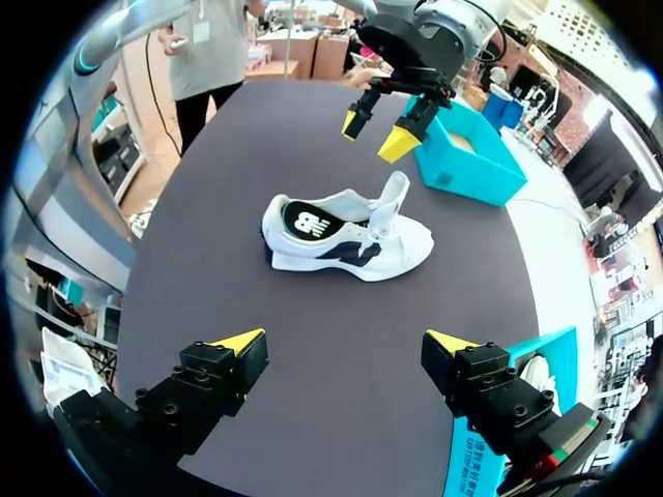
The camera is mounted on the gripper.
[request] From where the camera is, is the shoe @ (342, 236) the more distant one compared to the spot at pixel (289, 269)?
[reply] No.
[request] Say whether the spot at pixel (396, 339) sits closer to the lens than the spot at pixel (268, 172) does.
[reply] Yes.
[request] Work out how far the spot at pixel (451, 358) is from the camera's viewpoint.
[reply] 0.079 metres.
